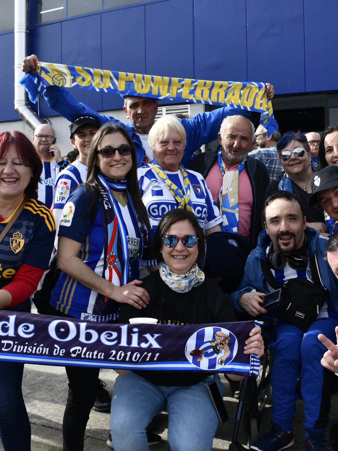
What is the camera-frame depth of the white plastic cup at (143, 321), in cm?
250.2
